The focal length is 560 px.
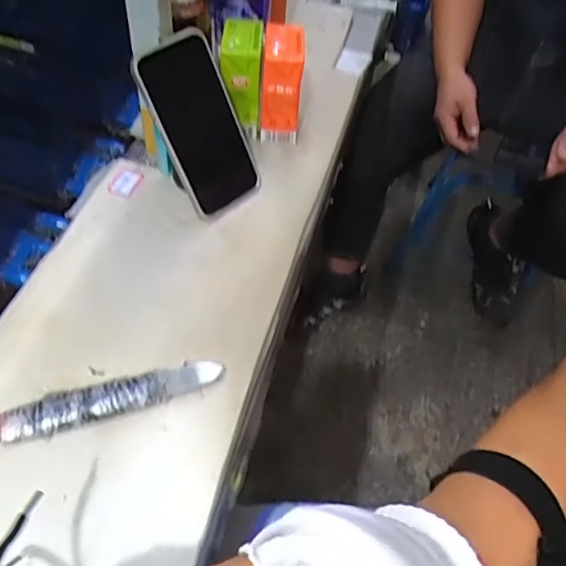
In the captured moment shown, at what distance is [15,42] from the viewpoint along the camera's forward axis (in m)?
0.830

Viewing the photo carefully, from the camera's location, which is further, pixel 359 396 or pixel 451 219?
pixel 451 219

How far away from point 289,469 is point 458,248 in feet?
2.640

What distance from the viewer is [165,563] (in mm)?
383

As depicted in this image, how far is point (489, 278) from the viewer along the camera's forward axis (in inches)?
48.43

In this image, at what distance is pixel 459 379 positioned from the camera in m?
1.261

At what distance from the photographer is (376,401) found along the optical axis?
4.057 ft

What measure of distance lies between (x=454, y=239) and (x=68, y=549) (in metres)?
1.314

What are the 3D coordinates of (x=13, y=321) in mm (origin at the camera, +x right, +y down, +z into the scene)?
(-227, 33, 470)

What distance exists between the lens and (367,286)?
4.385 ft

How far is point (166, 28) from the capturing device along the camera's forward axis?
501 millimetres

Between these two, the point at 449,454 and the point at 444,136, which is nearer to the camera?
the point at 444,136

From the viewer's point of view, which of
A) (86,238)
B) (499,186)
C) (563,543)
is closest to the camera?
(563,543)

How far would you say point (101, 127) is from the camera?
79.0 cm

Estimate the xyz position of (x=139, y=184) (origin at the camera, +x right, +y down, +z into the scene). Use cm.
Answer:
(-14.9, -10.2, 57.6)

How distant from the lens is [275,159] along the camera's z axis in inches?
23.89

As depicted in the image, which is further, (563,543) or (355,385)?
(355,385)

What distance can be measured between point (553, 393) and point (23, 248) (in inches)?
20.35

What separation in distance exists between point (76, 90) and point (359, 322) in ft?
2.612

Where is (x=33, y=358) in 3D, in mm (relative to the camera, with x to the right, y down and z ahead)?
(-201, 60, 448)

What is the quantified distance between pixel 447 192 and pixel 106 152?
83.7 cm

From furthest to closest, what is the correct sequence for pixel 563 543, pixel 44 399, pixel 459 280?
pixel 459 280 → pixel 44 399 → pixel 563 543

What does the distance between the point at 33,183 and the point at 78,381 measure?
38.2cm
